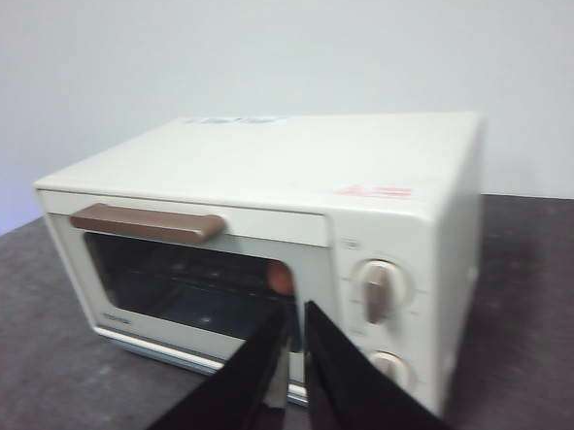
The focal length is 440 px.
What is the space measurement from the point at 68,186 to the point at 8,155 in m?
0.87

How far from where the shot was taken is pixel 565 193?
634mm

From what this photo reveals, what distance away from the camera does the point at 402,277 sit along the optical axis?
0.851 ft

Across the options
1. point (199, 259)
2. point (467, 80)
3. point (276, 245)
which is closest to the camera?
point (276, 245)

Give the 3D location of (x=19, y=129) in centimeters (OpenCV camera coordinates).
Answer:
(-61.5, -19.7, 102.2)

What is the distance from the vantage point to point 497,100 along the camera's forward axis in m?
0.61

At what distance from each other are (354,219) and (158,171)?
7.64 inches

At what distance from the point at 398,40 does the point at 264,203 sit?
0.45m

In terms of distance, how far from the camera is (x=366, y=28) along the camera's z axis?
637 millimetres

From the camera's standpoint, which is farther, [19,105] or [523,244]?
[19,105]

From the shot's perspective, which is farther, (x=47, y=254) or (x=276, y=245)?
(x=47, y=254)

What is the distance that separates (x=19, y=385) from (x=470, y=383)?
17.52 inches

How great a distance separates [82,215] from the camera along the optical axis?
0.35m

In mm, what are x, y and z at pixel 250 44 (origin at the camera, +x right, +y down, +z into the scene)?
(-60, -279, 713)

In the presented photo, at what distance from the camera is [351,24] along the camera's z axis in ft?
2.11

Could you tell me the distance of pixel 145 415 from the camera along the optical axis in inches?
15.92

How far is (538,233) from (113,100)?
2.527 feet

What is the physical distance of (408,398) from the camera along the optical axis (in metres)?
0.07

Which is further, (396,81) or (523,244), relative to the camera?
(396,81)

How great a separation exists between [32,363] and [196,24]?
55.1 centimetres

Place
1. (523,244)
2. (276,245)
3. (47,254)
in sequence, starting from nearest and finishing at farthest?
(276,245), (523,244), (47,254)

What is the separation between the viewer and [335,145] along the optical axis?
0.37 m

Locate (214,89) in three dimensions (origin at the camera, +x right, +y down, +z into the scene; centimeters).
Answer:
(-12.8, -22.1, 77.4)
